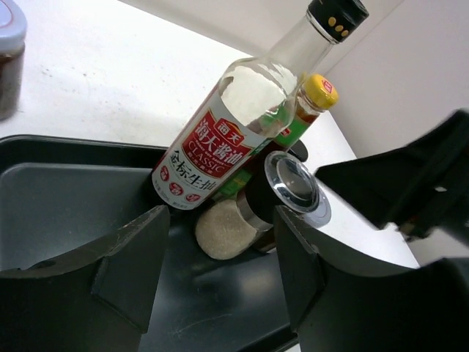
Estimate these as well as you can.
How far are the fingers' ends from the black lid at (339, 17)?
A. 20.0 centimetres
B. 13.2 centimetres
B.

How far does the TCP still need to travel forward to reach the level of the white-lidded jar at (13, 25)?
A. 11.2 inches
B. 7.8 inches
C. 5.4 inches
C.

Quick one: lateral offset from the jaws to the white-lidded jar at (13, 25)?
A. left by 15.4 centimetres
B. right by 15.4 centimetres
A.

